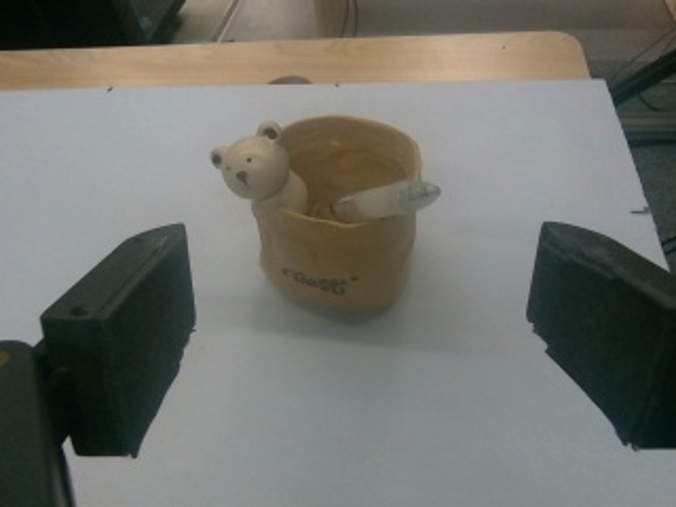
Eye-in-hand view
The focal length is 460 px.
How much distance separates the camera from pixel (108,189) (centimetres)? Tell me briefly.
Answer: Looking through the camera, pixel (108,189) is about 32.4 centimetres away.
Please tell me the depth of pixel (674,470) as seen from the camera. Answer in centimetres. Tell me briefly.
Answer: Pixel (674,470) lies at roughly 19.1 centimetres from the camera.
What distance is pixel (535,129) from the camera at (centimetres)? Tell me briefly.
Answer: Relative to the camera, pixel (535,129) sits at a depth of 31.6 centimetres.
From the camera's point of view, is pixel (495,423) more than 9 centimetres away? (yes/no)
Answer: Yes
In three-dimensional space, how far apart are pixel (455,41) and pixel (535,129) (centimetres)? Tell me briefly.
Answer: In the real scene, pixel (455,41) and pixel (535,129) are separated by 15.0 centimetres, point to point.
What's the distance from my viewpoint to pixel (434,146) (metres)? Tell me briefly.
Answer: Pixel (434,146) lies at roughly 0.317 metres from the camera.
